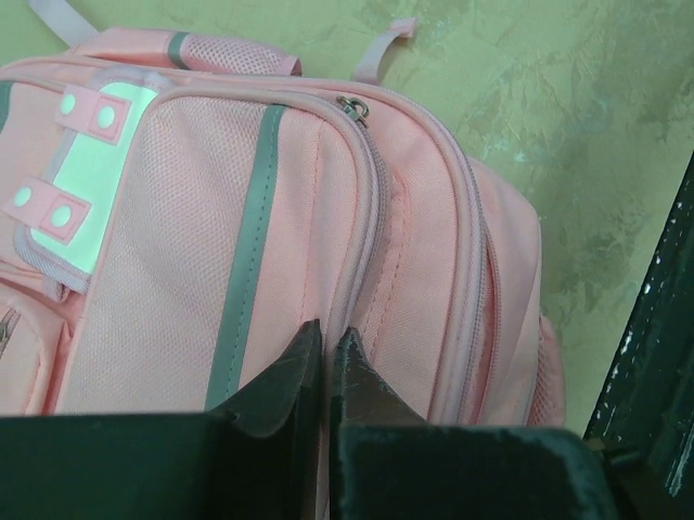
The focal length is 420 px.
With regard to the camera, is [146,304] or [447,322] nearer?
[447,322]

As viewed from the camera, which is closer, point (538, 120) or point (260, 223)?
point (260, 223)

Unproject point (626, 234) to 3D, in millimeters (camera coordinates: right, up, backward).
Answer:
(211, 22, -325)

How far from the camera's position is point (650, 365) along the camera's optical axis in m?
0.309

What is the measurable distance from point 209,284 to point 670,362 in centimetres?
32.9

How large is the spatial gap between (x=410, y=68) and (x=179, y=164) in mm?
244

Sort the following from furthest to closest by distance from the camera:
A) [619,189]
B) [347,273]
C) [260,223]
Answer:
[619,189]
[260,223]
[347,273]

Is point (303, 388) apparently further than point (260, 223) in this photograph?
No

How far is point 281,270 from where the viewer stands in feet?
0.518

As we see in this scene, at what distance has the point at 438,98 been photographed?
0.347 metres

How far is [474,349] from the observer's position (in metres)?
0.143

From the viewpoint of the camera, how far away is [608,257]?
1.062 ft

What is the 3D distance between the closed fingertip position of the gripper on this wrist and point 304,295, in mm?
17

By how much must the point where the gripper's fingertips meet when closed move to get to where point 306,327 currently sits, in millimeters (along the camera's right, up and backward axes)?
(-7, 4, 13)

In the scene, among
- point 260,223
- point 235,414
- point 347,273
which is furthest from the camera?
point 260,223

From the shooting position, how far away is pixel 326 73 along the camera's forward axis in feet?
1.162

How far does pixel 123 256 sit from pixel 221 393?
0.078 meters

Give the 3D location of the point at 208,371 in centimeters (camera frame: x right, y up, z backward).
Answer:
(-5.7, -4.2, -16.4)

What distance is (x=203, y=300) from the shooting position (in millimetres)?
168

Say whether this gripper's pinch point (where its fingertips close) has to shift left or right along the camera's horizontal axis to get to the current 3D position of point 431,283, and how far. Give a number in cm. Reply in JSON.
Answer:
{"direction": "right", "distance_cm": 3.5}

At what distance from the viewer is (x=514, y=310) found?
191 millimetres

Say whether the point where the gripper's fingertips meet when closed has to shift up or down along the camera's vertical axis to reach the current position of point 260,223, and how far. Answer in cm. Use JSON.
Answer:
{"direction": "up", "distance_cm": 4.0}

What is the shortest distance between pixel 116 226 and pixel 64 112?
109mm

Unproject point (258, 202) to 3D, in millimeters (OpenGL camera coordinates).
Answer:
(-37, 24, -164)

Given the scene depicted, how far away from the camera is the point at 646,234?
0.325 metres

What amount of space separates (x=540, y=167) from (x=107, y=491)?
14.18 inches

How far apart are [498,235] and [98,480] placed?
19.0 cm
